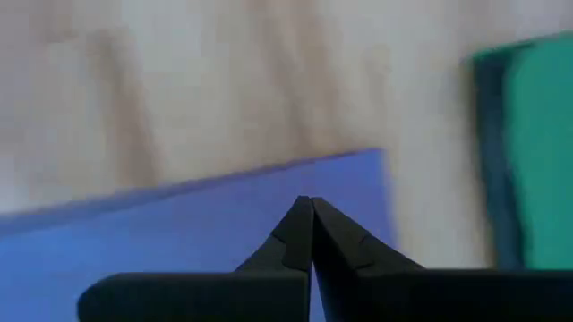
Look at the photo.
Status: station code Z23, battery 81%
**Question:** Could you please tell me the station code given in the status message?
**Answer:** Z23

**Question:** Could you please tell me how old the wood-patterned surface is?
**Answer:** I'm sorry, but I can't tell the surface's age from this photo.

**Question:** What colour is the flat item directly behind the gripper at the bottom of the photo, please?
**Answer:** The flat item behind the gripper is blue.

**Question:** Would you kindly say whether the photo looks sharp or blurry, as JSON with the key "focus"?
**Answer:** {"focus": "blurry"}

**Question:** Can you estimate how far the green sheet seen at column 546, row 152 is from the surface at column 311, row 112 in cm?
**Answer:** 13.8 centimetres

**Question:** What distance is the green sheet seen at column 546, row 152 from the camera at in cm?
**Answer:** 16.7 centimetres

